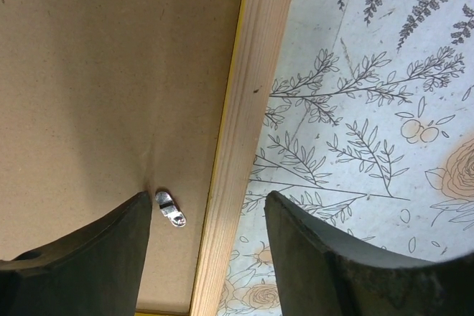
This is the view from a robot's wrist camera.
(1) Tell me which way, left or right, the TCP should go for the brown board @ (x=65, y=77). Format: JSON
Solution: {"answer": "left"}
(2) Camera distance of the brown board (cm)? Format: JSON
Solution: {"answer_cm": 12.4}
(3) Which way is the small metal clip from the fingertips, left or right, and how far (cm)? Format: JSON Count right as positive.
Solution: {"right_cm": -1.9}
